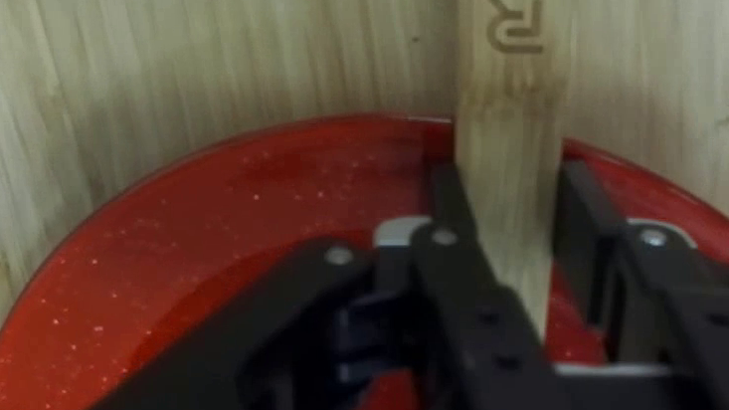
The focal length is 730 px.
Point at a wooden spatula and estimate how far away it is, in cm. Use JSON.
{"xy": [509, 125], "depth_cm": 15.6}
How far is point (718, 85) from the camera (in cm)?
18.6
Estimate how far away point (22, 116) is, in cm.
21.2
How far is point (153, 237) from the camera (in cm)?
18.6
